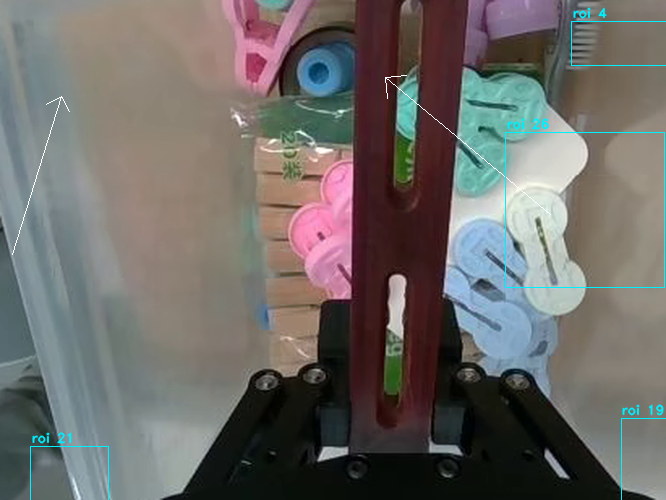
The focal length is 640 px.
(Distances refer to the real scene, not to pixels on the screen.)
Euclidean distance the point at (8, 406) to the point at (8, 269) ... 820 millimeters
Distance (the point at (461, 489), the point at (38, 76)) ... 164 millimeters
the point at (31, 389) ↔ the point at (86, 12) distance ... 1111 millimeters
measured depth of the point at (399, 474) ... 122 millimeters
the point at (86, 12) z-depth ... 201 millimeters
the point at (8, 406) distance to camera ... 1098 millimeters
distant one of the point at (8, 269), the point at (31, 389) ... the point at (31, 389)
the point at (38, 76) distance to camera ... 190 millimeters
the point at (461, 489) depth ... 119 millimeters
